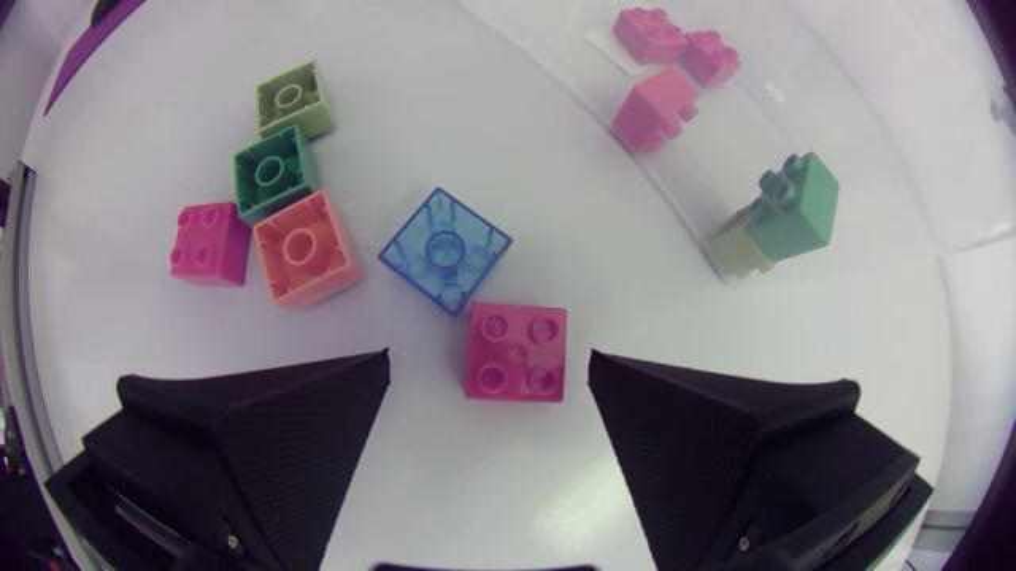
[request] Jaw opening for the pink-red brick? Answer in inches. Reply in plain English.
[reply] The pink-red brick: about 1.2 inches.
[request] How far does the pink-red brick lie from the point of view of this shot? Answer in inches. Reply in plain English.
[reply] Around 4.4 inches.
